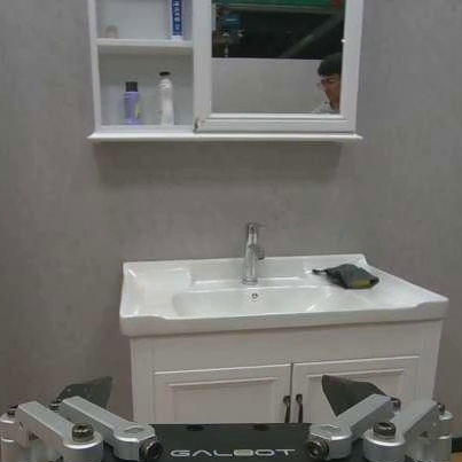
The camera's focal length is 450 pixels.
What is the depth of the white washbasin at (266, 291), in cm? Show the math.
Real size ≈ 78.8 cm
Edges: (121, 300), (412, 284)
Size in the image = √((412 - 121)² + (300 - 284)²) = 291 px
Distance from the camera = focal length × real size / size in the image = 450 × 78.8 / 291 = 121.9 cm
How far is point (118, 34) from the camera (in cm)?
126.5
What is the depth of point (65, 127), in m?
1.321
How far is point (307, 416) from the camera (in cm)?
112.3
